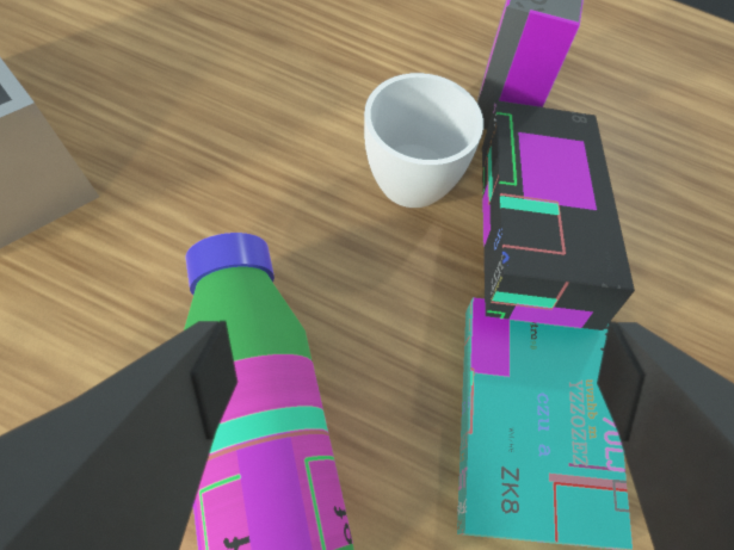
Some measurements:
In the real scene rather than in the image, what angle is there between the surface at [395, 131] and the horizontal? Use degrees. about 75 degrees
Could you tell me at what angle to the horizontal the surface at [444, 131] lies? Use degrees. about 78 degrees
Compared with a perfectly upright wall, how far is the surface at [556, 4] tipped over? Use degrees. about 90 degrees
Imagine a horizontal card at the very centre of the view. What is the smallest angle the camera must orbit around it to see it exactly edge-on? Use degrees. about 64 degrees
